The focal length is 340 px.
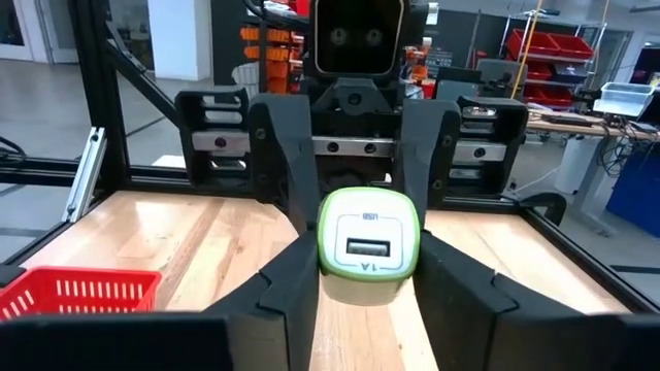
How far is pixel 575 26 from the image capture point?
14.535 feet

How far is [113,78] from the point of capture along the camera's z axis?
1.629 feet

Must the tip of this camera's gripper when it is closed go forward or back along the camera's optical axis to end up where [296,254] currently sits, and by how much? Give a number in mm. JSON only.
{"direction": "back", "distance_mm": 23}

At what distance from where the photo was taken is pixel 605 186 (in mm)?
2827

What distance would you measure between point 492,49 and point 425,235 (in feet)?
16.93

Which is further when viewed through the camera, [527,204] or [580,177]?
[580,177]

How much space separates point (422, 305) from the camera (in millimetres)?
93

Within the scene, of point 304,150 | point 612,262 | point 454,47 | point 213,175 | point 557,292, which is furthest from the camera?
point 454,47

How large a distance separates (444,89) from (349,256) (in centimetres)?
219.7

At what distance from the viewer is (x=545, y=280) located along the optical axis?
0.44 meters

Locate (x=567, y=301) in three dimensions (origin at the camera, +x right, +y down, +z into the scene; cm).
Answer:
(29.1, 14.0, 40.7)

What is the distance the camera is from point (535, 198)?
616 mm

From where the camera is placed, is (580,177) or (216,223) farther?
(580,177)

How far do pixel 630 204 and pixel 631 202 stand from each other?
0.02 meters

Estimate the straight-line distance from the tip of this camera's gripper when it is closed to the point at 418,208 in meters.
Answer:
0.03

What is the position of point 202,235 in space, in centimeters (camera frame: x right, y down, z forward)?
(-17.9, 6.7, 46.2)

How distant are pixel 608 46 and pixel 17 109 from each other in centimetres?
719.5

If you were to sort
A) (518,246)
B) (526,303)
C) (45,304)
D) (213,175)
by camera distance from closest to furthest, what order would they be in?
1. (526,303)
2. (213,175)
3. (45,304)
4. (518,246)

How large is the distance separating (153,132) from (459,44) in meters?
3.84

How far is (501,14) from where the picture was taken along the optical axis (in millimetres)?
4290

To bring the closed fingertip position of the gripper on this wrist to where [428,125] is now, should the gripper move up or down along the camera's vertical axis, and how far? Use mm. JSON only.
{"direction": "up", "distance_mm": 47}

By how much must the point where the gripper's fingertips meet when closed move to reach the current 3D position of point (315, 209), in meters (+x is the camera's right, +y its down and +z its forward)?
(-0.016, -0.011, 0.008)

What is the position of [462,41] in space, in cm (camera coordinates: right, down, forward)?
(171.8, -191.4, 435.5)

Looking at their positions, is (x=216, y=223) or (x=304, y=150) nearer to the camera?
(x=304, y=150)

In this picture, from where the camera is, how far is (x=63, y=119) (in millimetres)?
3227

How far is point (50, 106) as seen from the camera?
3490 mm

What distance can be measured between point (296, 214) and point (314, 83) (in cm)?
8.9
